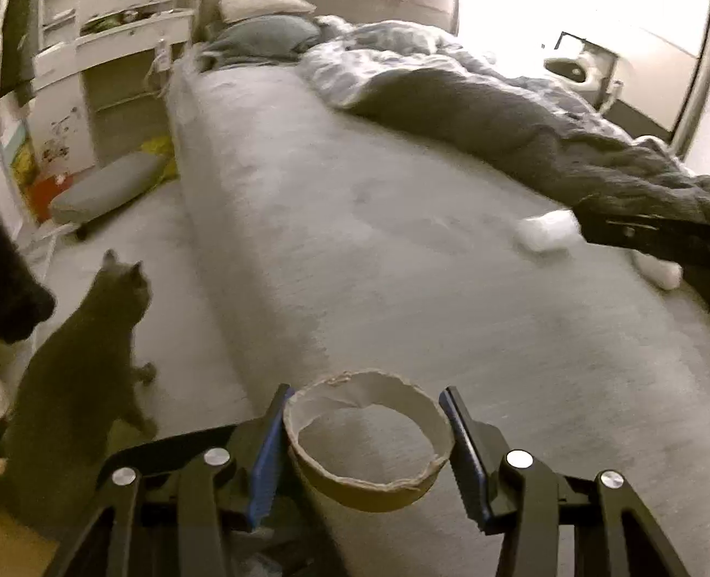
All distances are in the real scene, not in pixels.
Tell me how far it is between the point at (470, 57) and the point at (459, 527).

159 centimetres

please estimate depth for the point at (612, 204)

15 centimetres

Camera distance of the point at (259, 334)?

25 centimetres

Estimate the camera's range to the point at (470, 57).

115 centimetres

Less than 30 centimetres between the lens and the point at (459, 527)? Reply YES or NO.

YES

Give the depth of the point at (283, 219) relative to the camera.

27 centimetres

